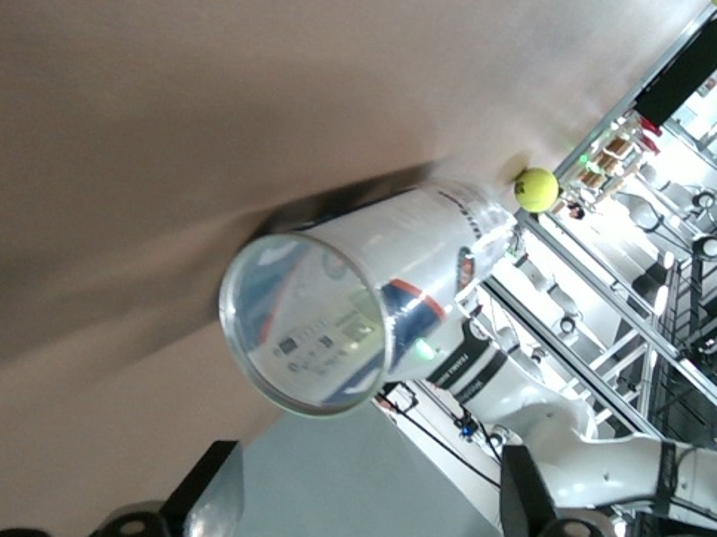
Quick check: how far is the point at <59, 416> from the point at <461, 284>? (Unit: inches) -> 7.2
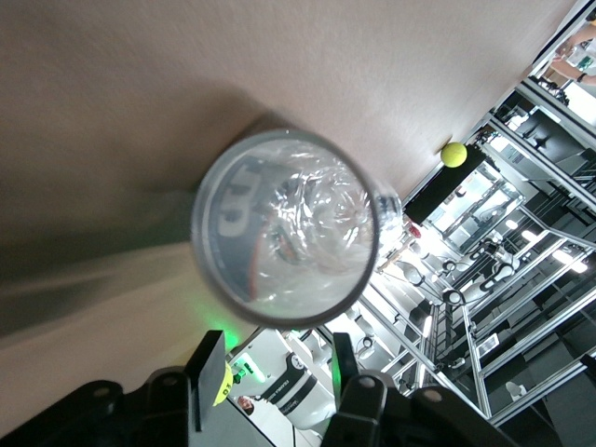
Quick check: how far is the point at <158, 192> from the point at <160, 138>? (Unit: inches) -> 1.0
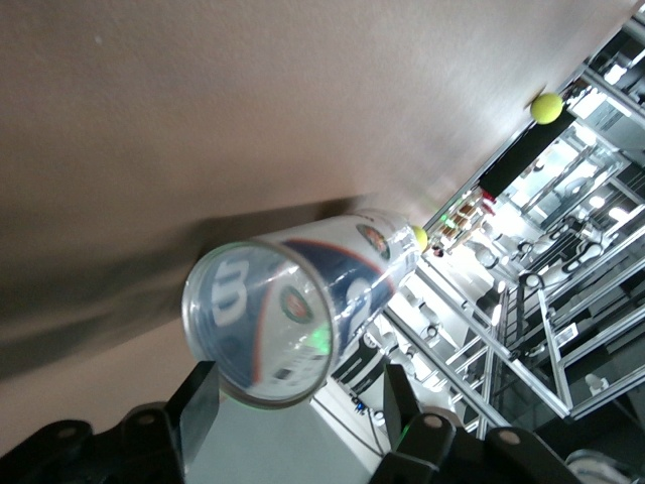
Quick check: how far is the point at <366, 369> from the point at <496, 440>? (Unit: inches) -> 29.8
